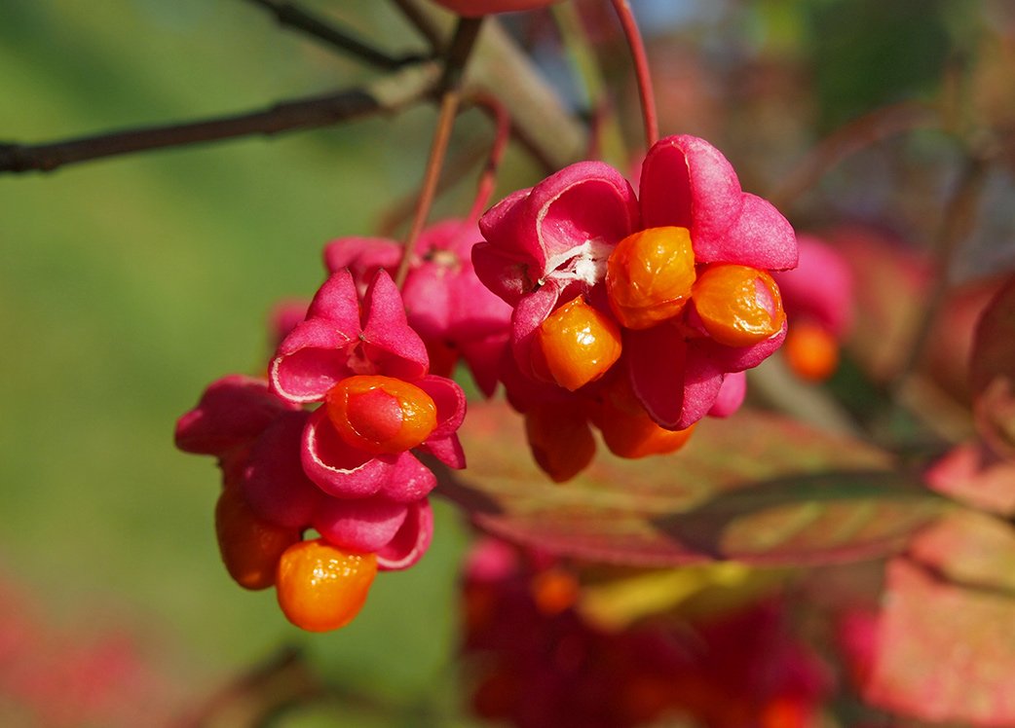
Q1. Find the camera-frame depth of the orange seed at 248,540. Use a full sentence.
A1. Relative to the camera, the orange seed at 248,540 sits at a depth of 9.6cm.

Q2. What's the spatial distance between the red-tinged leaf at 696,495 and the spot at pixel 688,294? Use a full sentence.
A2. Taking depth into account, the red-tinged leaf at 696,495 and the spot at pixel 688,294 are 4.1cm apart.

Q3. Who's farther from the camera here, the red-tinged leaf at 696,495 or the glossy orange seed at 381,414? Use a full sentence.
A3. Between the red-tinged leaf at 696,495 and the glossy orange seed at 381,414, the object deeper in the scene is the red-tinged leaf.

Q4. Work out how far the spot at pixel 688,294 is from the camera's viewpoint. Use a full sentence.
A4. From where the picture was taken, the spot at pixel 688,294 is about 8.9cm away.

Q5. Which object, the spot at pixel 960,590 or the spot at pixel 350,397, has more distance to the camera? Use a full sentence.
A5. Measured from the camera, the farther of the spot at pixel 960,590 and the spot at pixel 350,397 is the spot at pixel 960,590.

